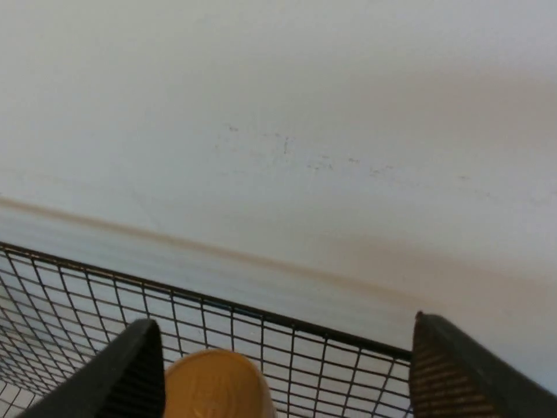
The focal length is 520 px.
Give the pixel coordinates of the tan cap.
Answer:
[217, 383]

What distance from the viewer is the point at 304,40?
7.02 inches

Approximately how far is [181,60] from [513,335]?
0.199m

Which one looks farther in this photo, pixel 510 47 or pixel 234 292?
pixel 234 292

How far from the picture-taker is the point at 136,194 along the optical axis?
260 millimetres

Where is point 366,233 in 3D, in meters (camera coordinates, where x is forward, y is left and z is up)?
(0.237, -0.039, -0.011)

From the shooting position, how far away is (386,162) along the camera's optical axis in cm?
20.7

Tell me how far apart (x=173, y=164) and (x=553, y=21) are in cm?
15.6

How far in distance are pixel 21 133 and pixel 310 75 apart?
0.504 ft

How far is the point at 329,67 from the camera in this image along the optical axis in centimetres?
18.3

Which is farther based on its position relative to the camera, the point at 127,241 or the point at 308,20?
the point at 127,241

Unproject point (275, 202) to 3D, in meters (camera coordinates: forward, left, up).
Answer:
(0.240, 0.001, 0.003)

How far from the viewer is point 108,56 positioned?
0.207 m

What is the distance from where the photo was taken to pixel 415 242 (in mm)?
233

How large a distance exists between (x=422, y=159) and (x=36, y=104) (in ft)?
0.565

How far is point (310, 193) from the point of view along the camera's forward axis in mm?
231

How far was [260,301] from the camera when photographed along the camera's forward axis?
0.295 m
